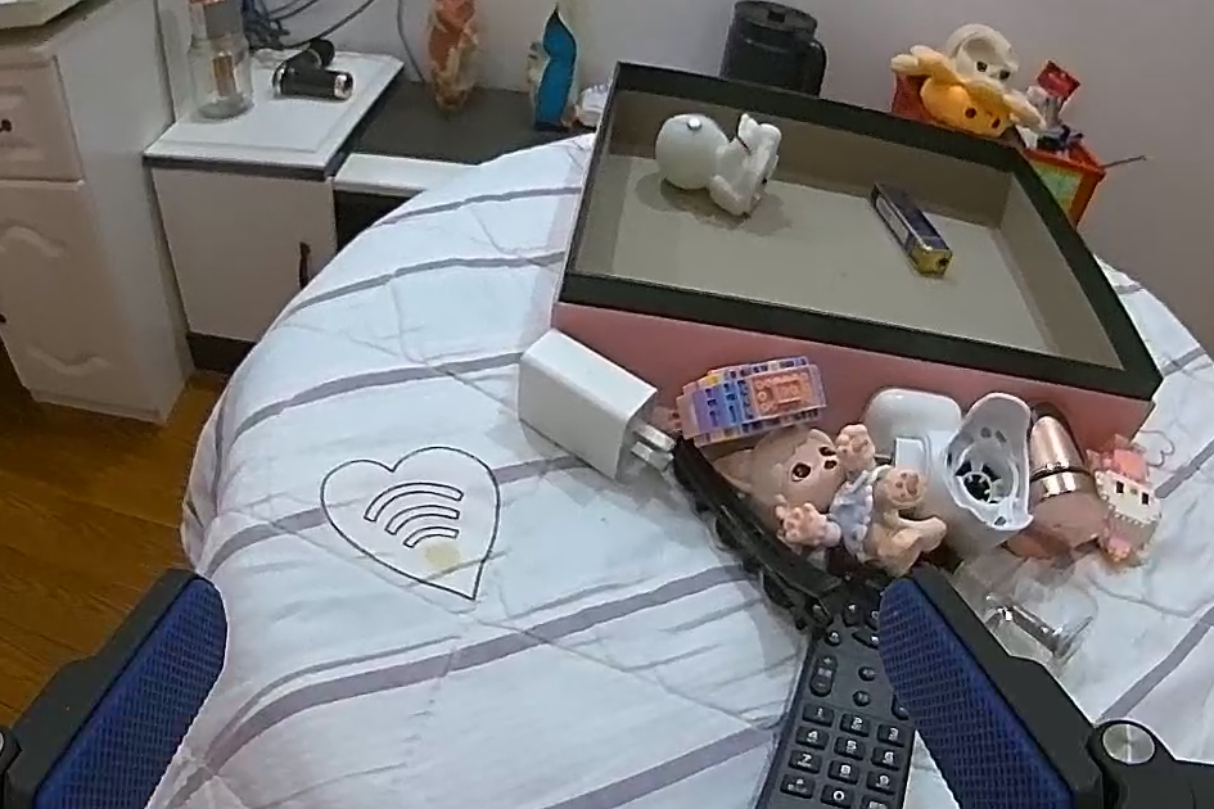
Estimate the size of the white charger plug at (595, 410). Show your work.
Actual span ≈ 6.6 cm
Opposite edges: (519, 364), (667, 455)
Apparent span = √((667 - 519)² + (455 - 364)²) = 174 px
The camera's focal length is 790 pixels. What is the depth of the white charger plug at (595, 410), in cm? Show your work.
Depth = focal length × actual span / apparent span = 790 × 6.6 / 174 = 30.0 cm
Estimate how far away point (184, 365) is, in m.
1.28
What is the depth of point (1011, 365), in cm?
29.4
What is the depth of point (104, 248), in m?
0.98
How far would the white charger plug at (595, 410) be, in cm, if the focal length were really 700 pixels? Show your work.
Depth = focal length × actual span / apparent span = 700 × 6.6 / 174 = 26.6 cm
